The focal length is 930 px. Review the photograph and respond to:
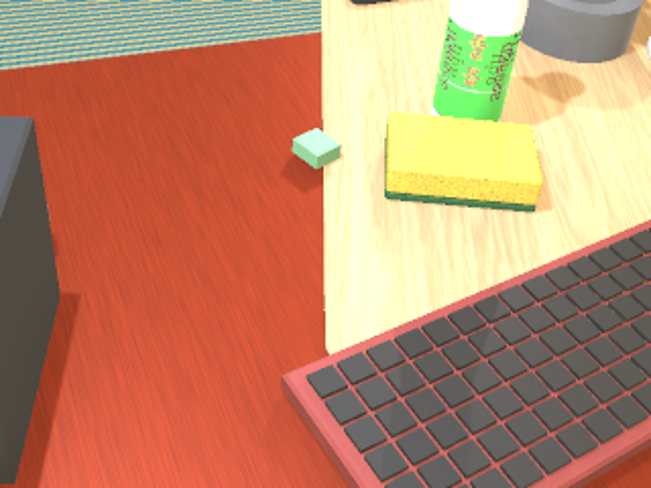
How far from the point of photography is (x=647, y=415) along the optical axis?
1.618 ft

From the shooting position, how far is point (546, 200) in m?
0.650

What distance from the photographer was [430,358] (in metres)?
0.512

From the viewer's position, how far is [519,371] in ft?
1.672

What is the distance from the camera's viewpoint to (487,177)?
0.619 meters

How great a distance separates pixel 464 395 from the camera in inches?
19.47

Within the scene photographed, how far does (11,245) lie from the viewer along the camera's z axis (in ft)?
1.414

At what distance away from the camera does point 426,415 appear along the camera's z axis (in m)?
0.483
